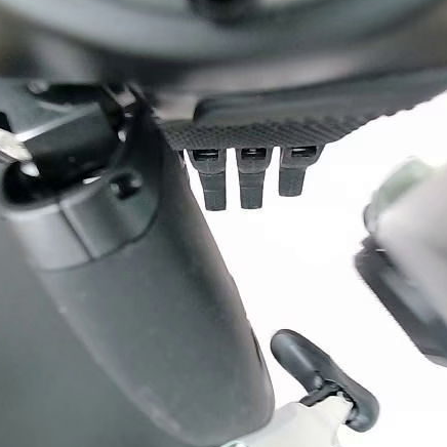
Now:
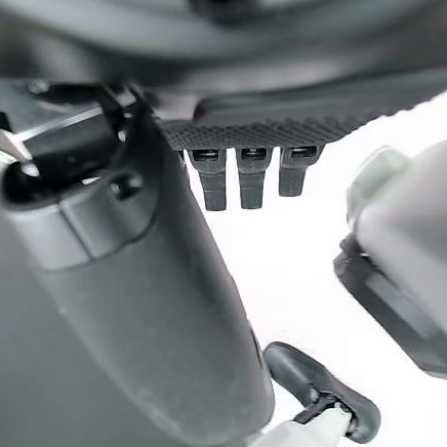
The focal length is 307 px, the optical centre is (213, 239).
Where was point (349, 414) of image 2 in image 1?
[350, 403]
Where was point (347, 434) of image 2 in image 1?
[347, 421]
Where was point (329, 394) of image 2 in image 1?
[333, 382]
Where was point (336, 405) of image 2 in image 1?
[339, 394]
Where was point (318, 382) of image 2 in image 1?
[323, 371]
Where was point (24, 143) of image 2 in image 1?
on the gripper
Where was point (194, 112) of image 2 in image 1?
on the gripper
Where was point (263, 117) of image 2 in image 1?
on the gripper
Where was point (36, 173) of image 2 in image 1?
on the gripper
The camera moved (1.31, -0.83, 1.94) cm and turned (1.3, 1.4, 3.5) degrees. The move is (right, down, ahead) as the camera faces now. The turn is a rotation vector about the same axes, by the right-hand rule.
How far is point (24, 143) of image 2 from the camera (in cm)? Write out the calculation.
Match in image 1: it moves with the camera, so can't triangulate
Depth by eye ≈ 5.7 cm
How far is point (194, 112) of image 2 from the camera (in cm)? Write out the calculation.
Match in image 1: it moves with the camera, so can't triangulate
Depth by eye ≈ 6.7 cm
